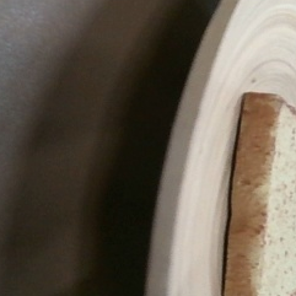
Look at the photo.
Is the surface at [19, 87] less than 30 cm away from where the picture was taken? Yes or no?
yes

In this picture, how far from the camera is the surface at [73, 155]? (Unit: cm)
The camera is 15.9 cm from the surface at [73, 155].

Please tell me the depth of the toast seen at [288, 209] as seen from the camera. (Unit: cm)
Depth: 24.0 cm.

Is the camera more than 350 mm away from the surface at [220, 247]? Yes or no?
no

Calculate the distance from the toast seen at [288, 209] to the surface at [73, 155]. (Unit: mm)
The distance is about 129 mm.

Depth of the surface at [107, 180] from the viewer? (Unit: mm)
Depth: 173 mm.

